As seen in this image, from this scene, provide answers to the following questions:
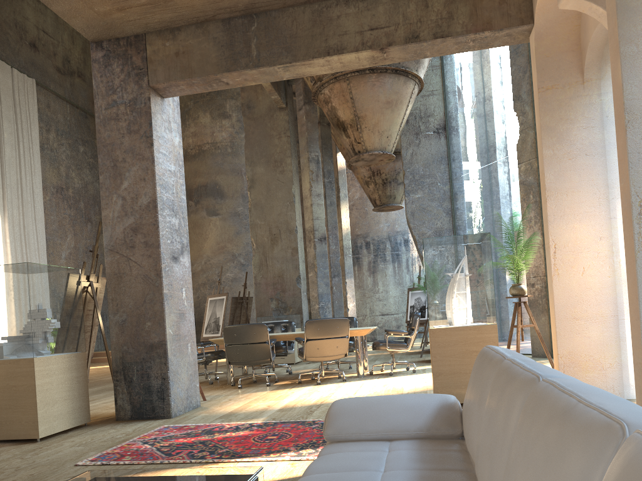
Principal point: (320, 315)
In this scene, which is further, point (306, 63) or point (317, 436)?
point (306, 63)

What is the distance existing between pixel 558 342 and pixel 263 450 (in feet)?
9.18

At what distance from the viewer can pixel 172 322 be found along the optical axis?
5.61 meters

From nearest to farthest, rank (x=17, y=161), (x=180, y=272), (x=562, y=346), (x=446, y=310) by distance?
(x=562, y=346) < (x=180, y=272) < (x=17, y=161) < (x=446, y=310)

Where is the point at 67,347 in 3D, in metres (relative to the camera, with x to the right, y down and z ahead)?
(-24.18, 3.15, 52.52)

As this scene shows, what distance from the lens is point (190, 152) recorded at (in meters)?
19.7

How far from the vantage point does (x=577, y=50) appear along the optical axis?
4.81m

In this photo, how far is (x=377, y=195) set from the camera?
14.2 m

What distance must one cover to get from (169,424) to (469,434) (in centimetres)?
379

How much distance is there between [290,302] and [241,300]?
1.28 metres

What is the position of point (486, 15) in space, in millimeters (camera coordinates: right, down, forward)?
(1468, -2666, 4897)

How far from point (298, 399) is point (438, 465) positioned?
4.43 meters

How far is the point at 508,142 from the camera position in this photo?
46.0 feet

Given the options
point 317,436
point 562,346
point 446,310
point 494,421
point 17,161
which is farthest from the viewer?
point 446,310

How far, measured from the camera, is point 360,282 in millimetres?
18607

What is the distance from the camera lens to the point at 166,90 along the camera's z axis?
5616 millimetres

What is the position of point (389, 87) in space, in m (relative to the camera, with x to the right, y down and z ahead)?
(1.13, -3.76, 9.12)

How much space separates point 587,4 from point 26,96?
54.7 feet

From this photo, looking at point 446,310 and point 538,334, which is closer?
point 538,334

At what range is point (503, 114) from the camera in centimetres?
2598

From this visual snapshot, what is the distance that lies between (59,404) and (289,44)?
3.97 meters

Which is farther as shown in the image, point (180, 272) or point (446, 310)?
point (446, 310)

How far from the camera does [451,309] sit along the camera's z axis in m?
32.1
